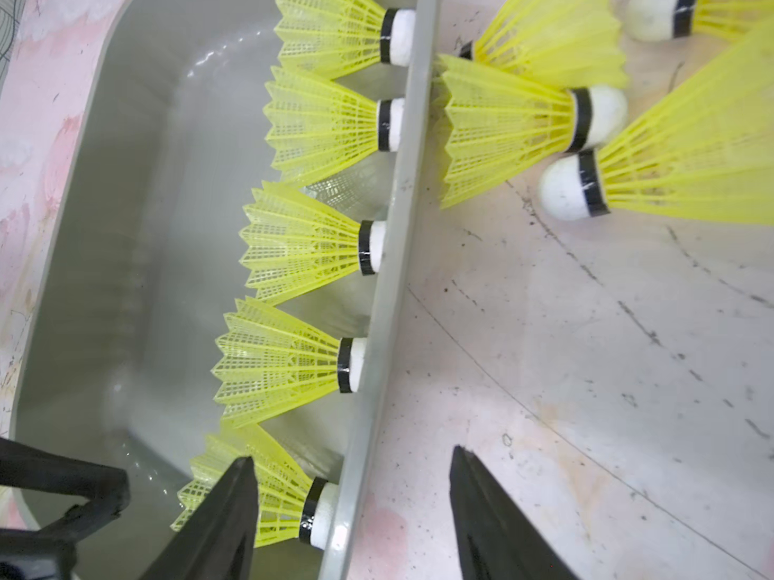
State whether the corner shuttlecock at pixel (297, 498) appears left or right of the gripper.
left
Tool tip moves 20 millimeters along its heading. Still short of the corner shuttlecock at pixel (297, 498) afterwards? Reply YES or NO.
YES
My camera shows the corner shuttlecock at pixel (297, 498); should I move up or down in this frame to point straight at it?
down
